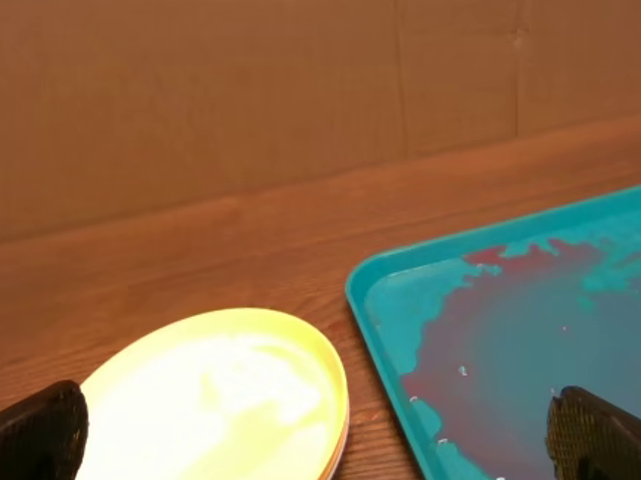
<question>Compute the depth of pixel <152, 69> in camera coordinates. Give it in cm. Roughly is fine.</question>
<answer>about 54 centimeters</answer>
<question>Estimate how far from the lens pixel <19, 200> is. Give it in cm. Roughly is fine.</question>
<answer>about 60 centimeters</answer>
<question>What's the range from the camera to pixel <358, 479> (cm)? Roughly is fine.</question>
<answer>about 26 centimeters</answer>
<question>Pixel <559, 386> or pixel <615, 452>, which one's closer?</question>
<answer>pixel <615, 452></answer>
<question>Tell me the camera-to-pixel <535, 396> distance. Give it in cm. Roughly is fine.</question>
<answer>about 28 centimeters</answer>
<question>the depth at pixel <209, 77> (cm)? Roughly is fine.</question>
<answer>about 56 centimeters</answer>
